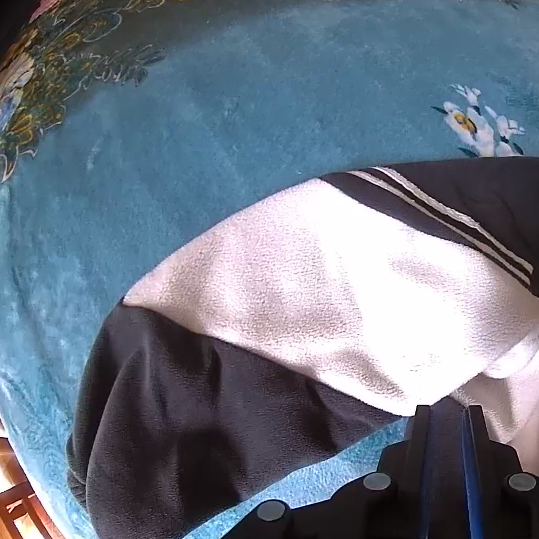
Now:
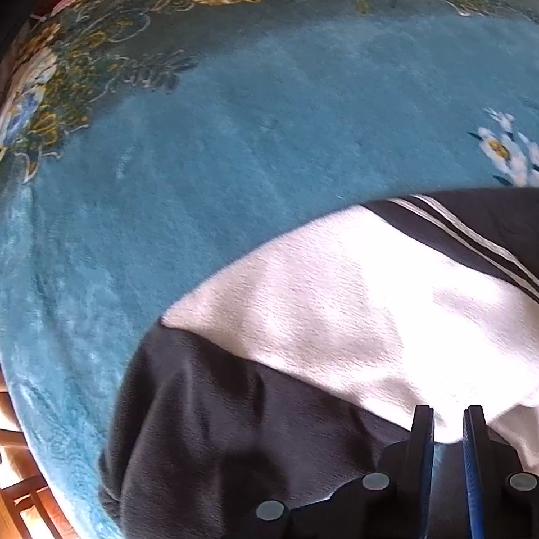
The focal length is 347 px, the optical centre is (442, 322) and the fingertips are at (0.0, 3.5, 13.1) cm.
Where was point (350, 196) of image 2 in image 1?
[310, 172]
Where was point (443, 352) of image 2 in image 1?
[402, 321]
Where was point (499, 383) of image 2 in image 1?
[463, 352]
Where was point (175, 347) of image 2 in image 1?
[135, 326]
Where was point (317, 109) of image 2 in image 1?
[279, 91]
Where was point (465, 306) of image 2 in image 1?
[423, 273]
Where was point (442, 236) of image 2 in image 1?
[401, 205]
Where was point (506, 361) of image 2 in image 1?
[469, 329]
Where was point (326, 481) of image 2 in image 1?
[282, 458]
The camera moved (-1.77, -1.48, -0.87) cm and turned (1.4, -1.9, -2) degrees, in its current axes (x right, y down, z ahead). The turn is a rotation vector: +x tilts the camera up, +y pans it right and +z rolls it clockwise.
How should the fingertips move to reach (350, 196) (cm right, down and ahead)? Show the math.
Match in image 1: (310, 172)
Lens distortion: too large to triangulate
Depth by eye ≈ 23.6 cm
Right of the camera ≈ -6.8 cm
Down from the camera ≈ -9.2 cm
From the fingertips = (right, down, depth) − fingertips = (-6.8, -9.2, 23.6) − (0.0, 3.5, 13.1) = (-6.8, -12.7, 10.5) cm
Would the fingertips close on that exact spot? no
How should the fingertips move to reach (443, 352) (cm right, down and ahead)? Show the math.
Match in image 1: (402, 321)
Lens distortion: small
With the camera's turn undone = (402, 321) rotated by (-1.4, 1.9, 2) degrees = (414, 328)
Disparity in x = 414 − 443 = -29 px
Pixels from centre = 414 − 442 = -28 px
Depth = (focal length × move right − pixels from centre × move ahead) / disparity = (347 × (-1.77) − (-28) × (-0.87)) / (-29) = (-614.19 − 24.36) / (-29) = -638.55 / (-29) = 22.0 cm
Right of the camera = (x − centre x) × depth / focal length = (443 − 442) × 22.0 / 347 = 0.1 cm
Down from the camera = (y − centre y) × depth / focal length = (352 − 322) × 22.0 / 347 = 1.9 cm
From the fingertips = (right, down, depth) − fingertips = (0.1, 1.9, 22.0) − (0.0, 3.5, 13.1) = (0.1, -1.6, 8.9) cm
Would the fingertips close on that exact spot? no
